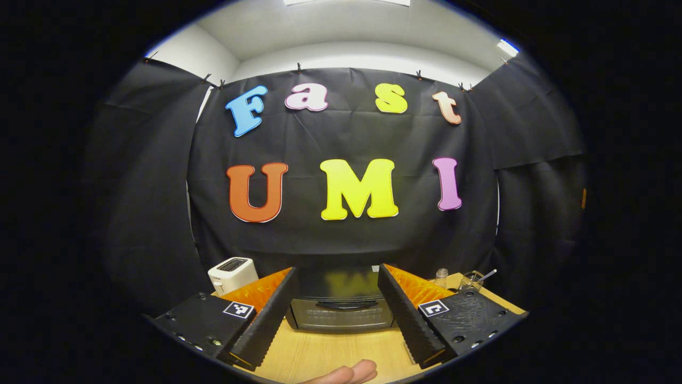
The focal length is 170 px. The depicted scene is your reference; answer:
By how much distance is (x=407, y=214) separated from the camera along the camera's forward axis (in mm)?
694

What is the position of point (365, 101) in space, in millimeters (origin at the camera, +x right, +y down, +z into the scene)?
(143, -565, 769)

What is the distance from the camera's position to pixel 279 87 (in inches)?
28.68

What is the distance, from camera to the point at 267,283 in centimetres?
10.5

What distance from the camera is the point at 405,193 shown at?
2.338 feet

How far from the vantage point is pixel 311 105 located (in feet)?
2.46

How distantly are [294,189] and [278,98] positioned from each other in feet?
1.87

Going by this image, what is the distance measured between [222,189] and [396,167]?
0.82 meters

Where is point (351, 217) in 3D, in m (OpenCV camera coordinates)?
(0.054, 0.102, 0.695)

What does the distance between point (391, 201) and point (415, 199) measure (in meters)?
0.12

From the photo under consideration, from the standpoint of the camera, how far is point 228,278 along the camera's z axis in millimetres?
401

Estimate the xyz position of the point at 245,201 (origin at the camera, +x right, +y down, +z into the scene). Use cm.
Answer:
(-41.3, 2.9, 67.1)

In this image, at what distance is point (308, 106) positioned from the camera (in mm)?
748

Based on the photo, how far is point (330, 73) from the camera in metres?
0.75

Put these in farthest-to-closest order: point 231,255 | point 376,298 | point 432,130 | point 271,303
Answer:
point 432,130 > point 231,255 > point 376,298 > point 271,303

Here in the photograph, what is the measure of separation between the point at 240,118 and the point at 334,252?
88.8 cm

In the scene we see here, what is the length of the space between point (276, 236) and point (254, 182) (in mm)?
281

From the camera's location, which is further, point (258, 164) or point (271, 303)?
point (258, 164)

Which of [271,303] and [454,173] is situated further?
[454,173]

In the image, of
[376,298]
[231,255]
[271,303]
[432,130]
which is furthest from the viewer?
[432,130]

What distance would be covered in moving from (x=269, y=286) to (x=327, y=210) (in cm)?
59.1

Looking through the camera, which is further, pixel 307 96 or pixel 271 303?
pixel 307 96

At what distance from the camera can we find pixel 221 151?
0.67 meters
